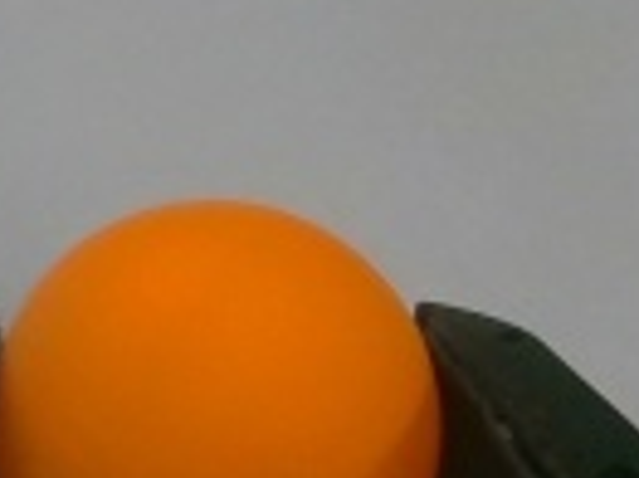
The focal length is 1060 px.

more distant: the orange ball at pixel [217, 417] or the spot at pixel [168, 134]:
The spot at pixel [168, 134]
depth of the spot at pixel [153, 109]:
24.1 cm
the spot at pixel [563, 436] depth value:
7.9 cm
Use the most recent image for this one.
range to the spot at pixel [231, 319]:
6.9 cm
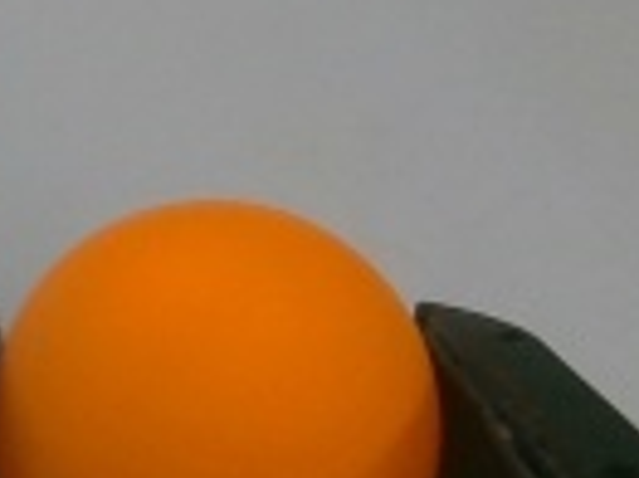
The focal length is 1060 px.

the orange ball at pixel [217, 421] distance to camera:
6.8 cm
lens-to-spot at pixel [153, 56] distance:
25.1 cm
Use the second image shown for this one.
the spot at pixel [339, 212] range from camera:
24.2 cm
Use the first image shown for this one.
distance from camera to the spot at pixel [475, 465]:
8.3 cm
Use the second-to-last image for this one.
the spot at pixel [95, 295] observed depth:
7.2 cm
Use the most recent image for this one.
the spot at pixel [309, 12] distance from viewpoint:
27.9 cm
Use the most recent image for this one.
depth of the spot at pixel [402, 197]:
25.2 cm
